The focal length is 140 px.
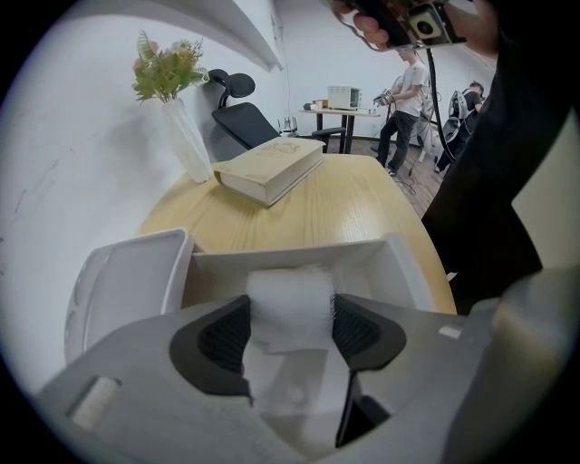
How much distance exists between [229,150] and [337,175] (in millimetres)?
653

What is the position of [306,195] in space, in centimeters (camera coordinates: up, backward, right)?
(6.7, -25.7, 3.1)

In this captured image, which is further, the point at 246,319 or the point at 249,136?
the point at 249,136

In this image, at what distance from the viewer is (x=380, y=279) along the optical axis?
0.375ft

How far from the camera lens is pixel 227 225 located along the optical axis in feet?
0.730

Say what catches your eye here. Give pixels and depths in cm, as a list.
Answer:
- box wall (299, 258): 11.8 cm

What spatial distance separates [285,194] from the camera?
263 millimetres

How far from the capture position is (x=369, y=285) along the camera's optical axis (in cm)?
13.5

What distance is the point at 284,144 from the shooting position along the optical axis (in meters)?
0.312

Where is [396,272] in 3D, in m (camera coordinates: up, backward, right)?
(-0.034, -0.091, 0.085)

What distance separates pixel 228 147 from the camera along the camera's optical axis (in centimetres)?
64.6

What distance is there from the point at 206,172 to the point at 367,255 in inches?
15.76

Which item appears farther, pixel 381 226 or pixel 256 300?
pixel 381 226

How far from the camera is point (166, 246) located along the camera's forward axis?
9.6 cm

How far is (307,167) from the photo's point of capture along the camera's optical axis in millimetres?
291

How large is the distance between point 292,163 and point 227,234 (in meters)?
0.172

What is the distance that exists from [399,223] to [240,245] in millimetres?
262

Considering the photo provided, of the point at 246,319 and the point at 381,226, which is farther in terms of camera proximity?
the point at 381,226
